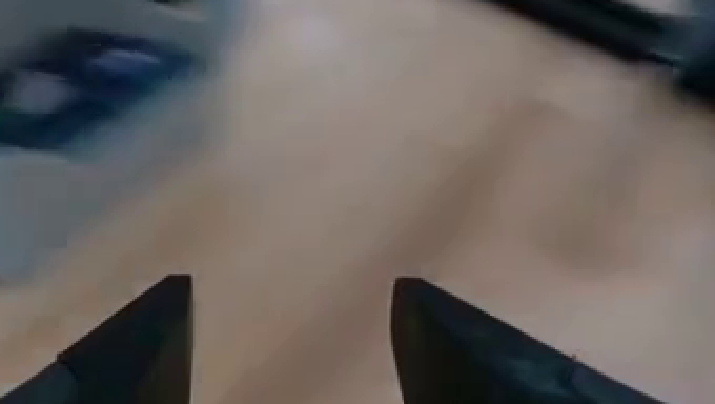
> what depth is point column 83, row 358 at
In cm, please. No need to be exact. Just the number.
7
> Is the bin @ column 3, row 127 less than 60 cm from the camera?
yes
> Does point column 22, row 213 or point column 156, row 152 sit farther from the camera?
point column 156, row 152
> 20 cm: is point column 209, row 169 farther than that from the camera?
yes
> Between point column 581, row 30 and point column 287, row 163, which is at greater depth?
point column 581, row 30
